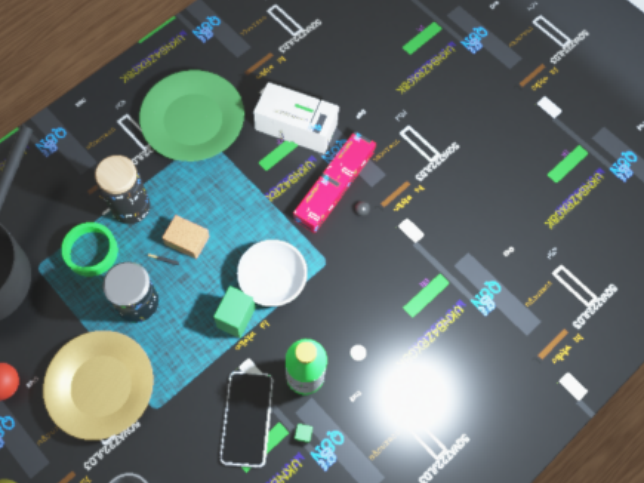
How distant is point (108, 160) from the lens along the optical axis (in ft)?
4.451

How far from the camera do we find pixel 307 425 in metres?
1.333

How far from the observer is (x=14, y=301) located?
1.385 meters

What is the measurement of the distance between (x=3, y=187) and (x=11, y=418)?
0.382m

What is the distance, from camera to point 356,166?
4.873 ft

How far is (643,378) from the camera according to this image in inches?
87.04

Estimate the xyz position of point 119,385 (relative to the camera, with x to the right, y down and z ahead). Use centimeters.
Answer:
(-33.6, 23.8, 136.3)

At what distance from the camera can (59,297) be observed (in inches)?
55.89

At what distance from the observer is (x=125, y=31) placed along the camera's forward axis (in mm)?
2564

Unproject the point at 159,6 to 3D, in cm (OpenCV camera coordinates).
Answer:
(-52.1, -75.0, 260.2)

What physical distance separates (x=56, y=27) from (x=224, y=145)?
1334 millimetres

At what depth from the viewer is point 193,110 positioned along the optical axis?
1.555 meters

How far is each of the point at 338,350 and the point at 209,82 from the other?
0.571 meters

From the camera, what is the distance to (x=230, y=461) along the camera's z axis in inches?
52.02

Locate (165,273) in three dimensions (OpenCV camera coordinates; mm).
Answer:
(-275, 56, 1440)
